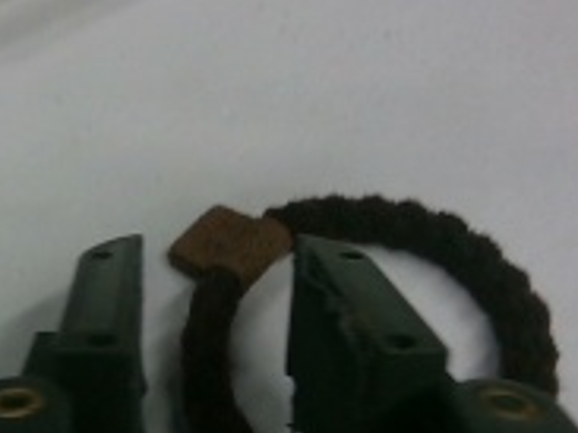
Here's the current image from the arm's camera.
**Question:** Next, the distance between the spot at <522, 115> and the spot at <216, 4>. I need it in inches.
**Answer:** roughly 2.8 inches

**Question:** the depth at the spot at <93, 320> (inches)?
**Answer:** roughly 3.0 inches

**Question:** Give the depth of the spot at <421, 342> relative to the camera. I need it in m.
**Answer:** roughly 0.077 metres

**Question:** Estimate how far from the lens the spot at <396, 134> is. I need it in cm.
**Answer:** roughly 15.2 centimetres

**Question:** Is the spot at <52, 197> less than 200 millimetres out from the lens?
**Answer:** yes

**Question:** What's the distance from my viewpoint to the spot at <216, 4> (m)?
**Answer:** roughly 0.164 metres

